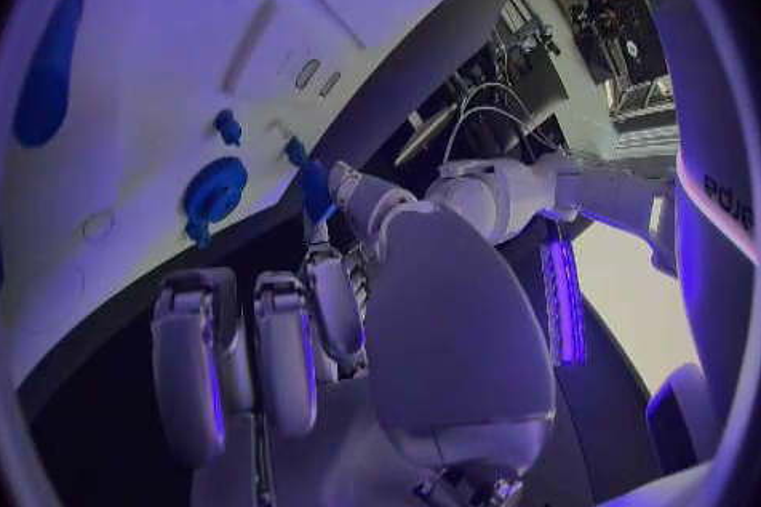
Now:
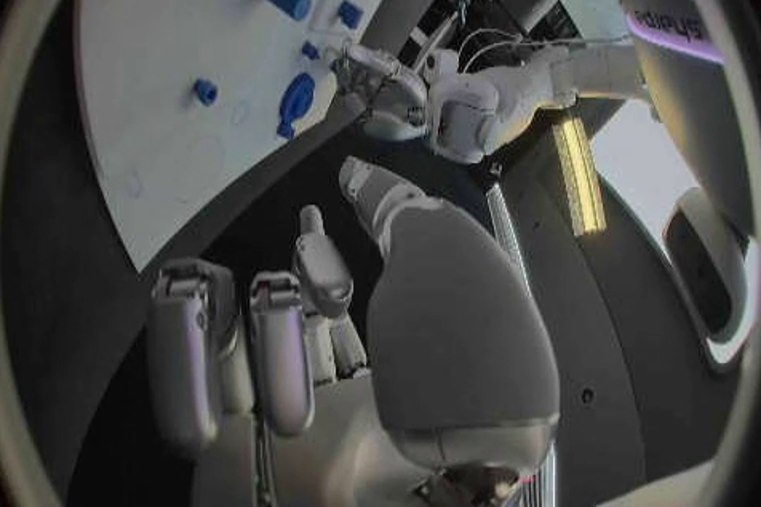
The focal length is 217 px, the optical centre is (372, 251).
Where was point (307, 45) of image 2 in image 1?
[226, 116]
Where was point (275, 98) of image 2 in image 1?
[172, 192]
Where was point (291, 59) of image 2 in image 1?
[197, 137]
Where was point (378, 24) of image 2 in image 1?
[365, 98]
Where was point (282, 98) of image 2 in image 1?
[187, 190]
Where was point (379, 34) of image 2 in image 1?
[367, 112]
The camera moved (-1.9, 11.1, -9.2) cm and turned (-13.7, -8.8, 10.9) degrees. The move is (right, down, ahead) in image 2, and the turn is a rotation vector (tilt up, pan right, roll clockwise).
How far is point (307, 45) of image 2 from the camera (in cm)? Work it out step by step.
In image 1: (226, 116)
Lens distortion: too large to triangulate
Depth by eye ≈ 20.0 cm
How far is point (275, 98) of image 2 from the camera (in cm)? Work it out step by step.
In image 1: (172, 192)
Lens distortion: too large to triangulate
Depth by eye ≈ 22.2 cm
